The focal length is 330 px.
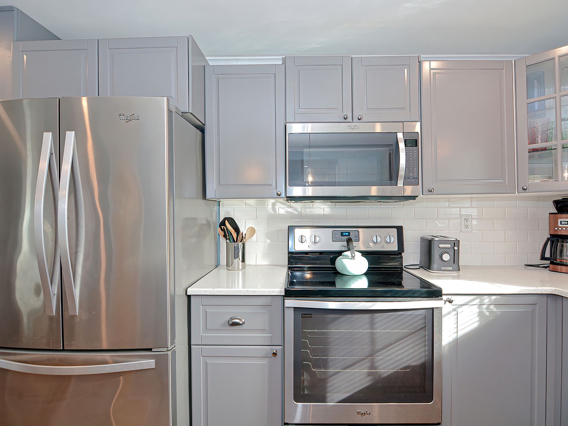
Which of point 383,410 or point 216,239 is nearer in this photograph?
point 383,410

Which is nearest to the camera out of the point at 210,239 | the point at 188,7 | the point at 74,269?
the point at 74,269

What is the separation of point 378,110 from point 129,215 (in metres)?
1.51

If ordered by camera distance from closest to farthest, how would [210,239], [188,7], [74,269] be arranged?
[74,269] < [188,7] < [210,239]

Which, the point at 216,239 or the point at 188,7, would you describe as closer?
the point at 188,7

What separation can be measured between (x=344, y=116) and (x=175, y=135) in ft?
3.27

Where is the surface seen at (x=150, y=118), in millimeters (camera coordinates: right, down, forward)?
(-620, -439, 1546)

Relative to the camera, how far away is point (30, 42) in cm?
186

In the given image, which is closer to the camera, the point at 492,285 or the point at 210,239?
the point at 492,285

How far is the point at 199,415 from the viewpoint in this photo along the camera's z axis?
68.0 inches

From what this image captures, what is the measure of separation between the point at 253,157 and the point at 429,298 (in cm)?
127

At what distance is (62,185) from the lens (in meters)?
1.49

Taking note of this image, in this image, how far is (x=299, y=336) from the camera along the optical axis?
5.59ft

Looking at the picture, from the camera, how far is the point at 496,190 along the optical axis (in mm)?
1980

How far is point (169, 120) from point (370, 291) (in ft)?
4.26

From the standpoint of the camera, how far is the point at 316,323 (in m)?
1.70

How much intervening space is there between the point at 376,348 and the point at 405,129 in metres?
1.27

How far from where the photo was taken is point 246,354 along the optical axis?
5.64 feet

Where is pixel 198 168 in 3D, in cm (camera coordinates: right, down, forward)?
(-51, -27, 198)

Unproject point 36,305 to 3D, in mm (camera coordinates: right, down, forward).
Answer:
(-1162, 436, 1577)

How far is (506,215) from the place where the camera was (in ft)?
7.61

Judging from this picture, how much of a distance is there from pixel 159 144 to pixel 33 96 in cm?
91

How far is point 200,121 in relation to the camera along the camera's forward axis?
6.50 feet
